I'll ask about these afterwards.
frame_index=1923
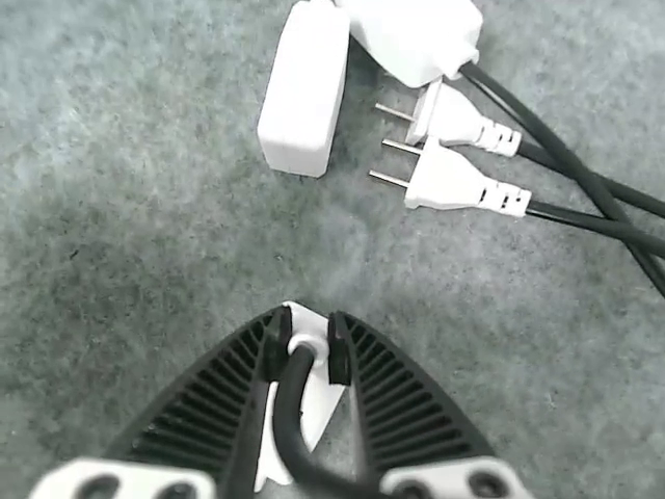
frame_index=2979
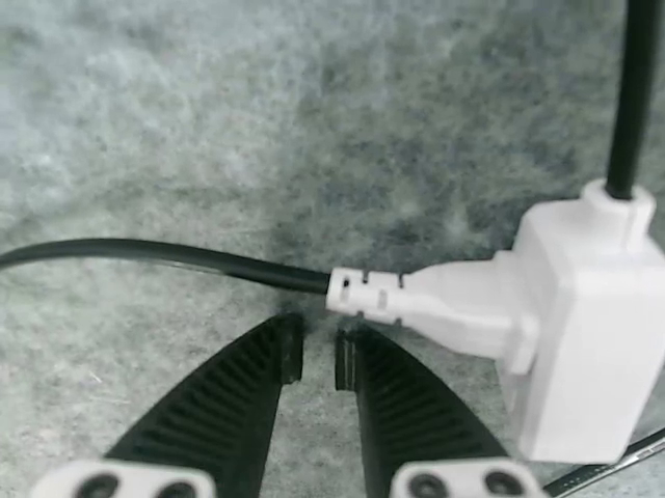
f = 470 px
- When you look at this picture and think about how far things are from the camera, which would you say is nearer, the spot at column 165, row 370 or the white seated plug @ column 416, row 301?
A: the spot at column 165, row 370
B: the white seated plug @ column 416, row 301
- B: the white seated plug @ column 416, row 301
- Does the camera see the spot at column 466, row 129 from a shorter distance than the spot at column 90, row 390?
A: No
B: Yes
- B: Yes
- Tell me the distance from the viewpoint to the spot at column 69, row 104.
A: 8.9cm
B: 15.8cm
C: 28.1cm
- A: 8.9cm
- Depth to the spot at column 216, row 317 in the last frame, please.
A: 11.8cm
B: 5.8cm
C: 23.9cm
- A: 11.8cm
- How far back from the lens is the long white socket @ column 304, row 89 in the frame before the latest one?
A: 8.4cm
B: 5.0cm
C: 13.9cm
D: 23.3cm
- C: 13.9cm
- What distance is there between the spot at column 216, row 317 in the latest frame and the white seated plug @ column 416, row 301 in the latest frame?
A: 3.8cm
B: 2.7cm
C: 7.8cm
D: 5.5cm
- D: 5.5cm
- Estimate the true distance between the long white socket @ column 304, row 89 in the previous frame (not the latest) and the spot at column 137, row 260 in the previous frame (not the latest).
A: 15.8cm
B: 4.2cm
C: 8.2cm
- C: 8.2cm
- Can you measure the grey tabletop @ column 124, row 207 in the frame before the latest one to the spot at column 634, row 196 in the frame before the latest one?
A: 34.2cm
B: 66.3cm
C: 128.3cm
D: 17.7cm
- D: 17.7cm
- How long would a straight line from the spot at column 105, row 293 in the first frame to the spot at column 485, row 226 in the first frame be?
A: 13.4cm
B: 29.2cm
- A: 13.4cm
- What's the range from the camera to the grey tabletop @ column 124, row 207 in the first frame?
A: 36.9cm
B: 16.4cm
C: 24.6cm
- B: 16.4cm
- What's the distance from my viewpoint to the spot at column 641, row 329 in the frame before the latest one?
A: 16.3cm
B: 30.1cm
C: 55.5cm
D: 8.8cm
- A: 16.3cm
